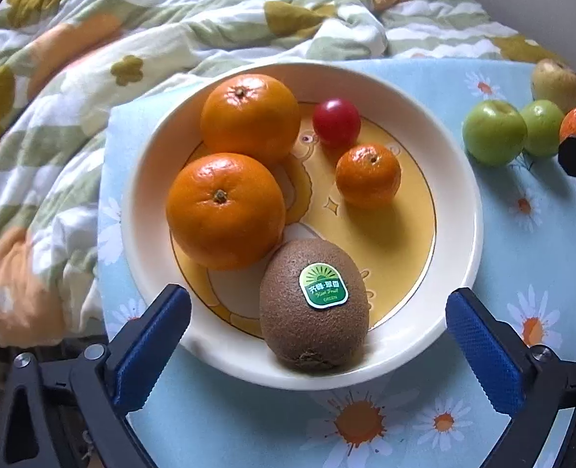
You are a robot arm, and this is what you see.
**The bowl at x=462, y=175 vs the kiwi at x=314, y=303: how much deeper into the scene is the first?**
By about 1.6 in.

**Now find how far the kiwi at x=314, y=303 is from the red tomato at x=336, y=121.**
They're about 4.5 in apart.

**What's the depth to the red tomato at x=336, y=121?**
It's 6.8 in away.

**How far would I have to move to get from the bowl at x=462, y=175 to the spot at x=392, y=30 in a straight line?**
About 25.3 in apart.

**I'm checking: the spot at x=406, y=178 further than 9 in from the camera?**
nope

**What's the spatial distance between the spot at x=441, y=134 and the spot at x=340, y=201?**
Roughly 3.1 in.

